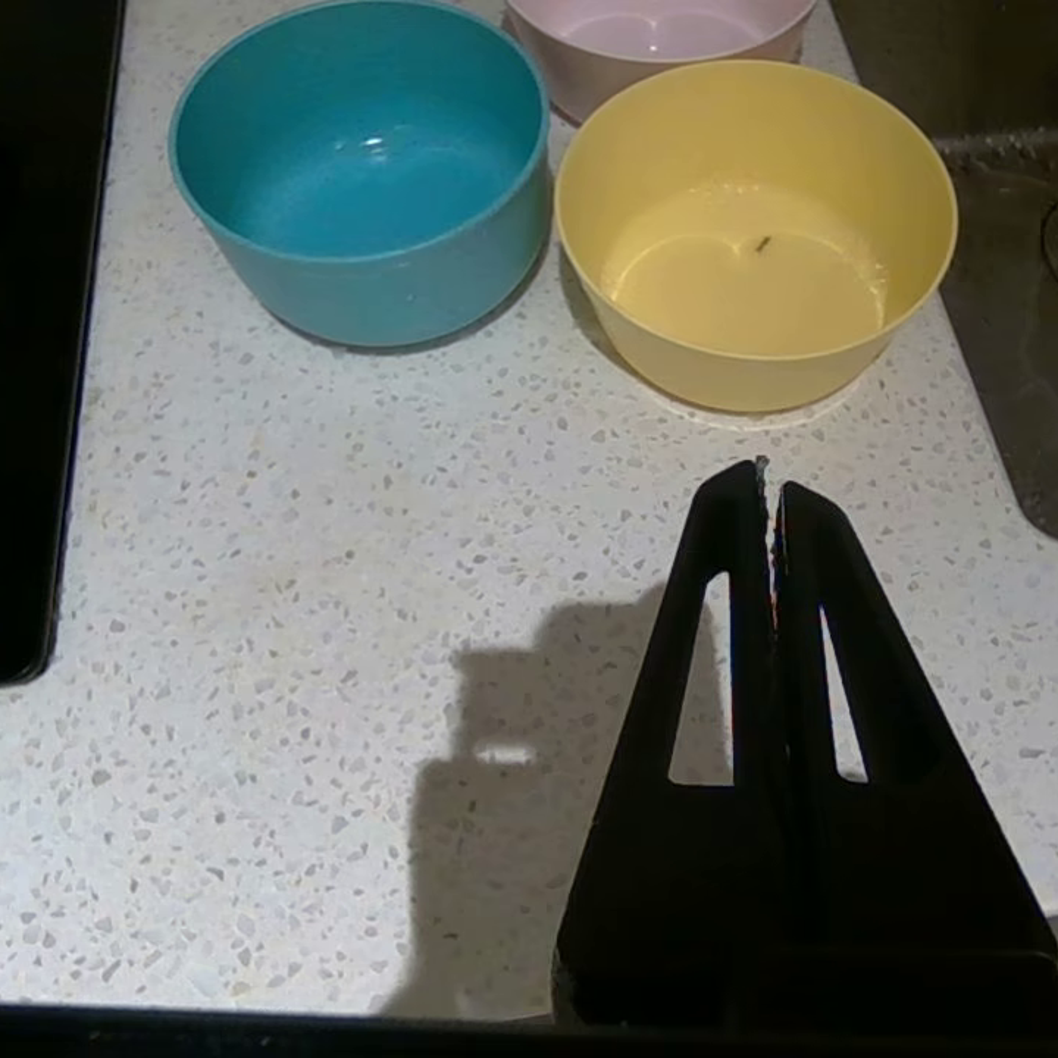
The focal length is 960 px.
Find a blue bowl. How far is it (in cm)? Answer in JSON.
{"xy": [360, 119], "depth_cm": 33.9}
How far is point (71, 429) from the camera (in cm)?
30.1
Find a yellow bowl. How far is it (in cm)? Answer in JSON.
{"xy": [753, 193], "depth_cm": 34.4}
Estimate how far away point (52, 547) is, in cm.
28.1
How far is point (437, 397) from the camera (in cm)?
31.7
